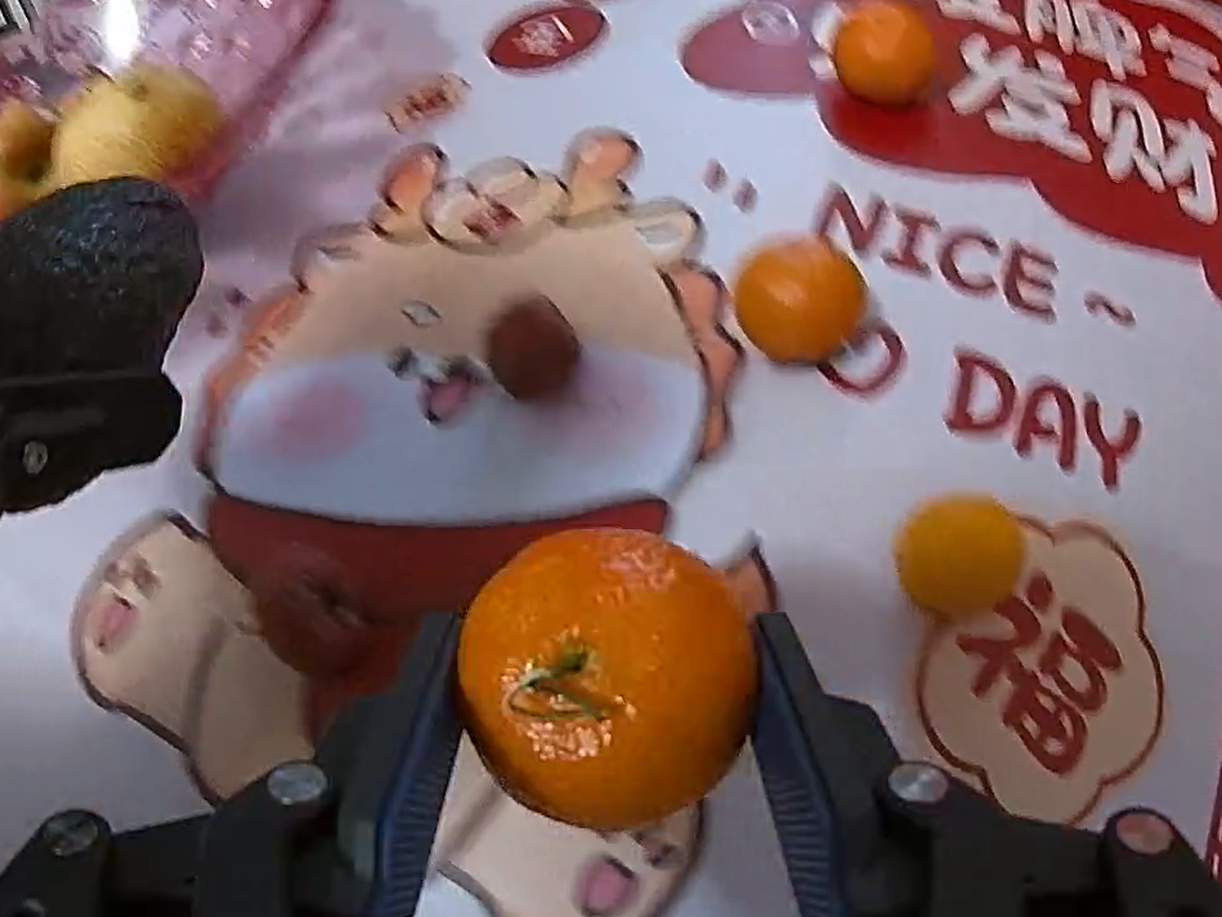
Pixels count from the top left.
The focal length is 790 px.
- The small round orange tangerine at (604,653) less wide than 3 inches? Answer in JSON.
- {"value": true}
- Determine the distance from the small round orange tangerine at (604,653) to the apple at (4,165). Use inches. Round it. Answer in JSON.
- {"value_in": 13}
- For this image, determine the depth of the apple at (4,165). Use inches. Round it. Answer in JSON.
- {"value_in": 10}
